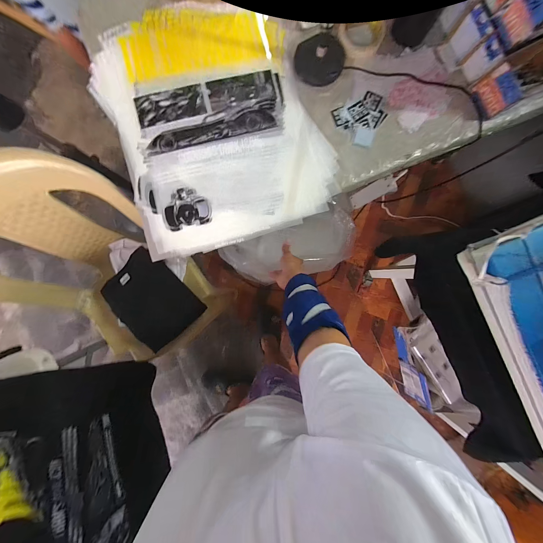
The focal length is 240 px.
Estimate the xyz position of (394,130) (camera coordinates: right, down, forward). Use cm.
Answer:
(27.2, -31.1, 53.0)

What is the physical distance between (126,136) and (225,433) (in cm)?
60.2

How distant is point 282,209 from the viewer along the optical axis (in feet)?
1.66

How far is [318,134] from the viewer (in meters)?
0.53

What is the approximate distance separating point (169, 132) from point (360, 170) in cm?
41.7

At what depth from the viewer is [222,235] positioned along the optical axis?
501mm

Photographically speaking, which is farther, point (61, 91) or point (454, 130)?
point (61, 91)

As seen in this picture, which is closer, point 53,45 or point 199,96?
point 199,96

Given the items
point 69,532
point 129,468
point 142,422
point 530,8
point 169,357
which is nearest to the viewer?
point 530,8

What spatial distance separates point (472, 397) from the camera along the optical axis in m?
0.48

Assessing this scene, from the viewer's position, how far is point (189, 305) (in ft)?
2.75

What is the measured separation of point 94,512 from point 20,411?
264mm

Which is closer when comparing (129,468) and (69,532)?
(69,532)

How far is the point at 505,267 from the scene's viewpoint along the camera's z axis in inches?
12.19

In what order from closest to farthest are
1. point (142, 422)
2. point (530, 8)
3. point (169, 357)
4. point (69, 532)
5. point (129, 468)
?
point (530, 8)
point (69, 532)
point (129, 468)
point (142, 422)
point (169, 357)

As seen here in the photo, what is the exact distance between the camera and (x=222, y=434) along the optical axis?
37.6 cm

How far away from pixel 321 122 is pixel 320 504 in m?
0.62

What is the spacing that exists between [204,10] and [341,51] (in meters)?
0.30

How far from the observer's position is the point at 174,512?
0.927 ft

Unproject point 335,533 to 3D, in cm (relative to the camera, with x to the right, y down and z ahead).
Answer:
(3.9, 16.1, 14.7)

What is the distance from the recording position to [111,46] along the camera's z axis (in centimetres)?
50.6

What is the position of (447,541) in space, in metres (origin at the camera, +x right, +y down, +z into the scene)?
(0.089, 0.136, 0.121)

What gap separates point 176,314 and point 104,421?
0.33 metres
